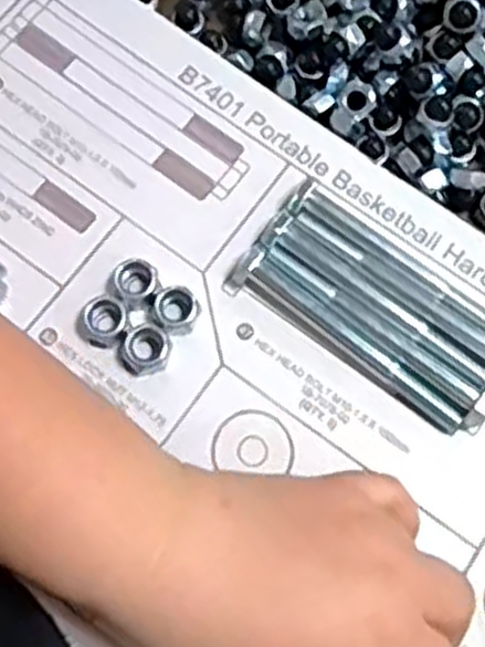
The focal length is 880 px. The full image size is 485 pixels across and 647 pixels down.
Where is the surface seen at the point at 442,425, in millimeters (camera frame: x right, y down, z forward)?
(78, 39, 344)

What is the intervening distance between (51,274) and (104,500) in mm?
133

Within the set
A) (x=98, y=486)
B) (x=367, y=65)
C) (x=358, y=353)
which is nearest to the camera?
(x=98, y=486)

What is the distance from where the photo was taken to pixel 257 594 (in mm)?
251

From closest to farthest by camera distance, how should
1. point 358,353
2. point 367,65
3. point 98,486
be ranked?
point 98,486 < point 358,353 < point 367,65

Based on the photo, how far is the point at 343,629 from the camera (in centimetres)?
25.1

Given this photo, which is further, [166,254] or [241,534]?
[166,254]

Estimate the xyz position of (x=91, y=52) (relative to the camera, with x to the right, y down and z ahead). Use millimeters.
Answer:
(-67, -120, 380)

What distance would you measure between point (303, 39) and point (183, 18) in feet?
0.184

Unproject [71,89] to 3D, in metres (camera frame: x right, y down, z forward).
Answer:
(-0.075, -0.102, 0.376)

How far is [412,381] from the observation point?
0.343m

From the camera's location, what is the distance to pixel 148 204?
0.366 m

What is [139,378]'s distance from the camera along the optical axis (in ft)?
1.139

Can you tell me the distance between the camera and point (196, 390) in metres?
0.347

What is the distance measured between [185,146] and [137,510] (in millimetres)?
176

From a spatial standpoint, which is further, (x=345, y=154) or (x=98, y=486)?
(x=345, y=154)

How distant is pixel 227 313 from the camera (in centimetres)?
35.5

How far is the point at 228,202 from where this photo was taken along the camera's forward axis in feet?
1.204

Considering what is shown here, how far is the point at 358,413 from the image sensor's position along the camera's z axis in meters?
0.346

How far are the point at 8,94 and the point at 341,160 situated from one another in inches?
5.79

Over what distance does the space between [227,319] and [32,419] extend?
0.121 m

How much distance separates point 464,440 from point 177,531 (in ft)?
0.453

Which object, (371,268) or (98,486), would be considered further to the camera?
(371,268)
